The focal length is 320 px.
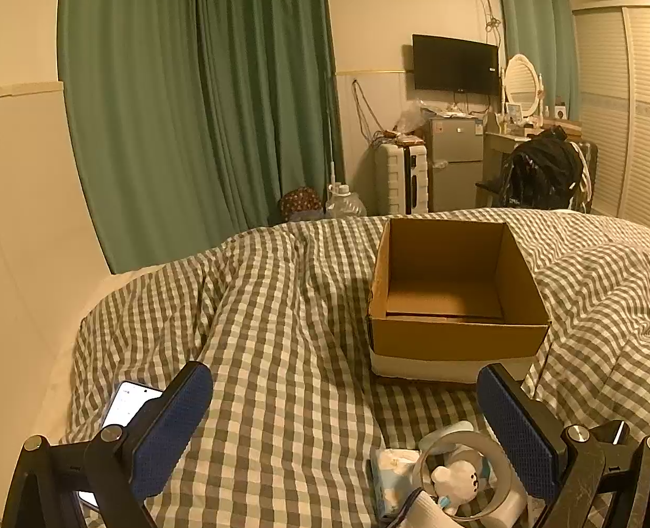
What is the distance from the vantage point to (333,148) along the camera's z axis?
225.0cm

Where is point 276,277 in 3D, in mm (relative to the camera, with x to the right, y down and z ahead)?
(-65, 18, 423)

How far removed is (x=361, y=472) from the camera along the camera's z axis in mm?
240

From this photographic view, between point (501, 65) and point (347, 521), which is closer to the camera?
point (347, 521)

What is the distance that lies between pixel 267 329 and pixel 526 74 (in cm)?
277.1

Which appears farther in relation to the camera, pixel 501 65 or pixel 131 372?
pixel 501 65

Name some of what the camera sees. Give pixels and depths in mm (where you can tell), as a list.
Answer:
- black bag (545, 173): 1202 mm
- bear toy (461, 478): 204 mm
- wardrobe (644, 123)
- checked duvet (278, 334): 333 mm
- fridge (454, 163): 1908 mm
- tissue pack (390, 480): 217 mm

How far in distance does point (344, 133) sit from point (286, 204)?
0.666 m

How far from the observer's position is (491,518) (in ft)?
0.563

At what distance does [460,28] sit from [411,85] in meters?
0.674

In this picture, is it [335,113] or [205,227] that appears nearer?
[205,227]

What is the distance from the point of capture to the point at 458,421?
26.4 cm

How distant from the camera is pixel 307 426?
0.829ft

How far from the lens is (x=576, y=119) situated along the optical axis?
2.033 metres

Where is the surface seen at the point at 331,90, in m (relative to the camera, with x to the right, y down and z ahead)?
(0.033, -1.228, 2.045)

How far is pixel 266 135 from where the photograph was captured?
2.179m

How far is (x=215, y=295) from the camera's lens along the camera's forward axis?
457 mm

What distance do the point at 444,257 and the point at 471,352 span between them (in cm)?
21.1
